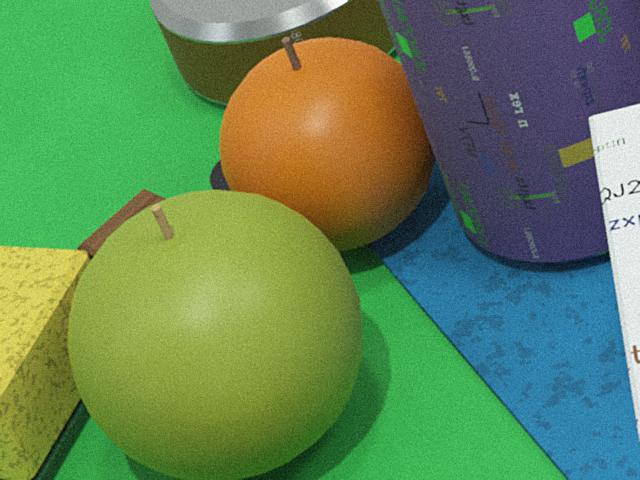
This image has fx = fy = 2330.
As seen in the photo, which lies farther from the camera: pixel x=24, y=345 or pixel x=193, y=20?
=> pixel x=193, y=20
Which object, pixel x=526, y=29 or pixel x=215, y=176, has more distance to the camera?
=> pixel x=215, y=176
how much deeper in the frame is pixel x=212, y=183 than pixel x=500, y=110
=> about 11.9 cm
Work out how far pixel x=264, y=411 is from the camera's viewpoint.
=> about 58.1 cm
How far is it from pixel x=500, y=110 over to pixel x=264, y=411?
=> about 9.9 cm
